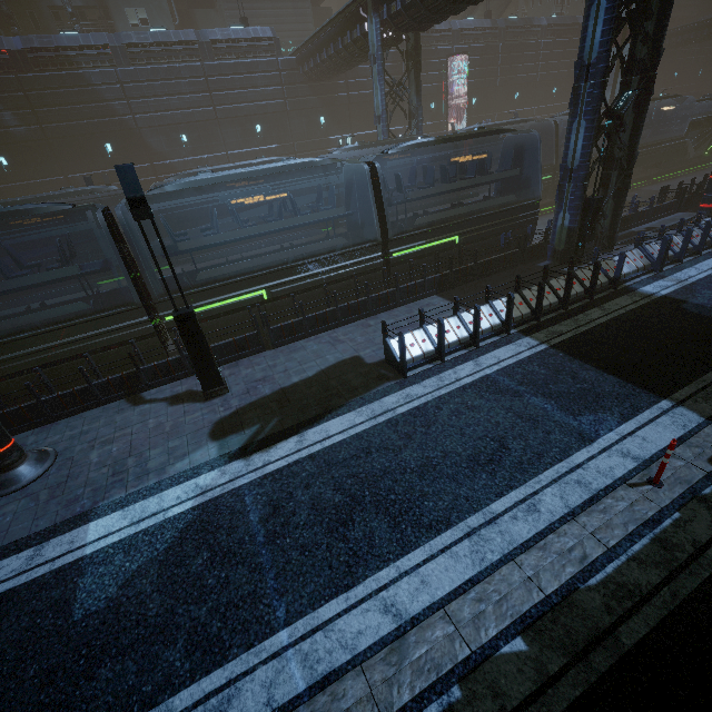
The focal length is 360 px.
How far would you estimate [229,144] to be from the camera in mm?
30344

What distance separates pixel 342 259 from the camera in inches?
512

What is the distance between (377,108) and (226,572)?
83.3 feet

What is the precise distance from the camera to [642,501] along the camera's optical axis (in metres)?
5.64

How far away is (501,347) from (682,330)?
4707 mm

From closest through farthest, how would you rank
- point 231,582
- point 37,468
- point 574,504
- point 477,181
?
point 231,582, point 574,504, point 37,468, point 477,181

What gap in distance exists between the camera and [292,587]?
17.2ft

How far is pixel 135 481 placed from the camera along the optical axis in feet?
24.5

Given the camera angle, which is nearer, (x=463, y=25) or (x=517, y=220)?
(x=517, y=220)

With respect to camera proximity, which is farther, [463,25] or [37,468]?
[463,25]

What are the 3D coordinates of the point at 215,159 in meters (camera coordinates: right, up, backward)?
(-11.93, 16.64, -30.17)

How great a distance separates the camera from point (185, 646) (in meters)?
4.77

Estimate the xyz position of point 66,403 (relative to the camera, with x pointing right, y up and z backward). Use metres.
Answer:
(-7.86, -1.28, -9.66)

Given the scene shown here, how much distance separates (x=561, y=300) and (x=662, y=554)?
26.3 feet

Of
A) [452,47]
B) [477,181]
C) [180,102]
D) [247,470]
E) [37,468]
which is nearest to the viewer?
[247,470]

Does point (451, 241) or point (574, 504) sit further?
point (451, 241)

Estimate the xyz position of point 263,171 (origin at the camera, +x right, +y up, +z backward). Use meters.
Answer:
(-3.03, 6.01, -11.62)

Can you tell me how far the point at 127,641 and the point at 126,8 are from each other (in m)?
49.1

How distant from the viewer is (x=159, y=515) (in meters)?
6.64

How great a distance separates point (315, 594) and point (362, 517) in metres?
1.35

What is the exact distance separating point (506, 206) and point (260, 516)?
1612cm

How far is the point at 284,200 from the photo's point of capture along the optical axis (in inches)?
508

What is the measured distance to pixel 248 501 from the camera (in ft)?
21.8
